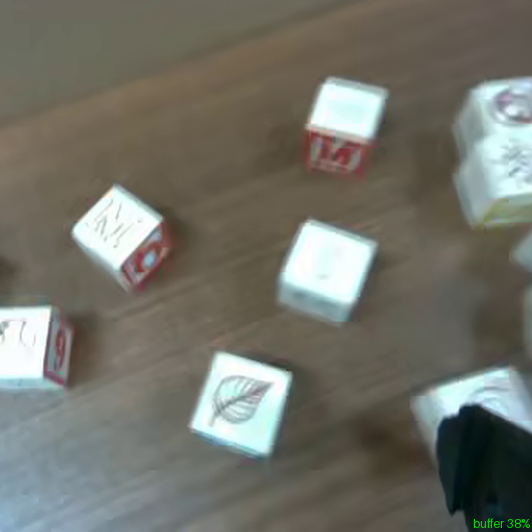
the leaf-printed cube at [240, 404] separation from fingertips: 0.097 meters.
